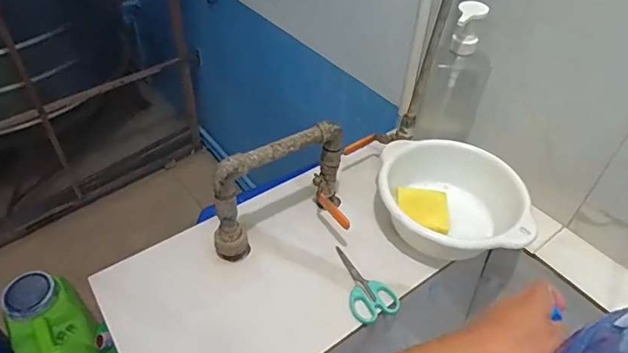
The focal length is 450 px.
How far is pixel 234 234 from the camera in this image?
1.978 ft

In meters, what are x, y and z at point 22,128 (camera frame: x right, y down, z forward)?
(-0.999, -0.164, 1.486)

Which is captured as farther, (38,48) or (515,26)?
(38,48)

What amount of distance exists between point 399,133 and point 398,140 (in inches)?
0.63

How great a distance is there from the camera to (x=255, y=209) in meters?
0.71

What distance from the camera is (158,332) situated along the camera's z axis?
2.167 ft

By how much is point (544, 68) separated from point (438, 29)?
171 millimetres

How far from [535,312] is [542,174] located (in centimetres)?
38.8

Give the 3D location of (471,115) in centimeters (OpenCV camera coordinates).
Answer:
(25.7, -9.9, 73.4)

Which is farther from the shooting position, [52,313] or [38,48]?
[38,48]

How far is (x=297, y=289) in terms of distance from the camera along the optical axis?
0.73 meters

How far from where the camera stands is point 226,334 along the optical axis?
0.71 m

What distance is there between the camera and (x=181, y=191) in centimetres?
187.5

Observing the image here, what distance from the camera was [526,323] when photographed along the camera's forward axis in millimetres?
354

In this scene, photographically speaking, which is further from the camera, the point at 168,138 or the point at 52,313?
the point at 168,138

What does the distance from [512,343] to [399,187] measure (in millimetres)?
383

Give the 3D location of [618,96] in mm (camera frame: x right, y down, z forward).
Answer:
(384, -102, 573)

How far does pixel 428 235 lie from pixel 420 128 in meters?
0.21

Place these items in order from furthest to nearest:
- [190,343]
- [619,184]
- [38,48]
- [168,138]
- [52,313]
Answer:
[168,138] → [38,48] → [52,313] → [190,343] → [619,184]

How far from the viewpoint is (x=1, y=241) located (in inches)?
64.20

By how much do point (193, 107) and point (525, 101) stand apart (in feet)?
5.29

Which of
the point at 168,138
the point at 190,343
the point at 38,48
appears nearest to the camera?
the point at 190,343

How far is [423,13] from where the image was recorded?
2.500ft
